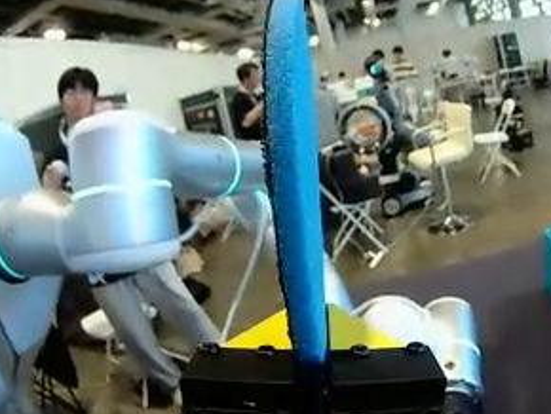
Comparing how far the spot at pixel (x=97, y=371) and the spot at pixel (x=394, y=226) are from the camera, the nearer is the spot at pixel (x=97, y=371).
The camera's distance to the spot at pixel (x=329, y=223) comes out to 3.31 metres.
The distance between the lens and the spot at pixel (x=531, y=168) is 3.58 metres.
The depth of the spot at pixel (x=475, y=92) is 5.72 metres.
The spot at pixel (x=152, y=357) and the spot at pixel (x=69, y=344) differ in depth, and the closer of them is the spot at pixel (x=152, y=357).
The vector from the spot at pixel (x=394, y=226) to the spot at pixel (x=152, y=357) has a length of 2.35 metres.
